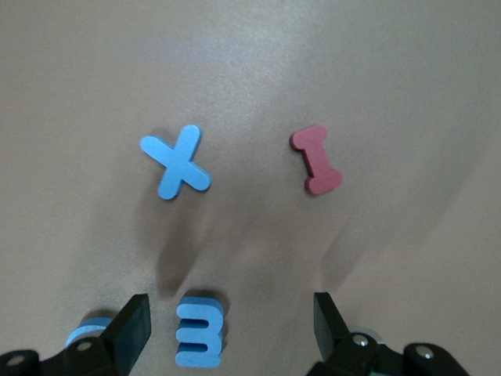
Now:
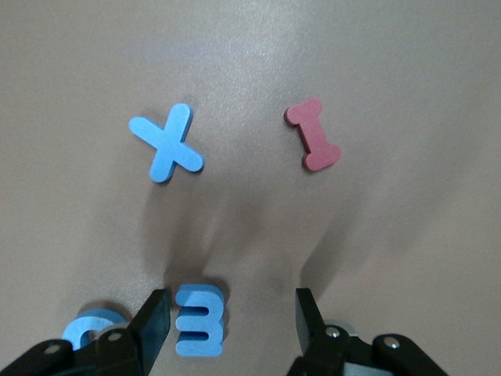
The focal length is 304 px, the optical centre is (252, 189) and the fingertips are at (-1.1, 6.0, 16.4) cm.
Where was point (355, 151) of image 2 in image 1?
[356, 176]
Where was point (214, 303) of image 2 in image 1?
[214, 316]
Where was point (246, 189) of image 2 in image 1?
[250, 208]
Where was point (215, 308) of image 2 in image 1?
[215, 321]
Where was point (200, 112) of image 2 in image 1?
[209, 133]
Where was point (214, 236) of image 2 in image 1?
[217, 252]
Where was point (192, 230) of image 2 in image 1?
[196, 245]
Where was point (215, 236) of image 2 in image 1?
[218, 252]
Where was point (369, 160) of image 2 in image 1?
[370, 184]
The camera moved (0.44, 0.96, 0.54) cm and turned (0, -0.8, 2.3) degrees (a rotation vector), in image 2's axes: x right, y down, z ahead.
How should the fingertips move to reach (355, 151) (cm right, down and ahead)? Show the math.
Same point in image 1: (356, 176)
Lens distortion: small
Without the rotation = (356, 176) rotated by (0, 0.8, -2.3) degrees = (360, 172)
Disparity in y = 172 - 151 = 21 px
Pixels from centre = 172 - 189 = -17 px
Depth = (focal length * move down - pixels from centre * move ahead) / disparity = (304 * 0.96 - (-17) * 0.54) / 21 = (291.84 - (-9.18)) / 21 = 301.02 / 21 = 14.3 cm
Right of the camera = (x - centre x) * depth / focal length = (355 - 252) * 14.3 / 304 = 4.8 cm
Down from the camera = (y - centre y) * depth / focal length = (151 - 189) * 14.3 / 304 = -1.8 cm
Offset = (right, down, depth) - fingertips = (4.8, -1.8, 14.3) - (-1.1, 6.0, 16.4) = (5.9, -7.8, -2.1) cm
Between the fingers? no
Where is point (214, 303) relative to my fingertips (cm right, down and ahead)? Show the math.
Same point in image 1: (214, 316)
Lens distortion: small
Without the rotation = (214, 316) rotated by (0, 0.8, -2.3) degrees = (223, 317)
Disparity in y = 317 - 303 = 14 px
Pixels from centre = 317 - 189 = 128 px
Depth = (focal length * move down - pixels from centre * move ahead) / disparity = (304 * 0.96 - 128 * 0.54) / 14 = (291.84 - 69.12) / 14 = 222.72 / 14 = 15.9 cm
Right of the camera = (x - centre x) * depth / focal length = (214 - 252) * 15.9 / 304 = -2.0 cm
Down from the camera = (y - centre y) * depth / focal length = (303 - 189) * 15.9 / 304 = 6.0 cm
Offset = (right, down, depth) - fingertips = (-2.0, 6.0, 15.9) - (-1.1, 6.0, 16.4) = (-0.9, 0.0, -0.5) cm
Between the fingers? yes
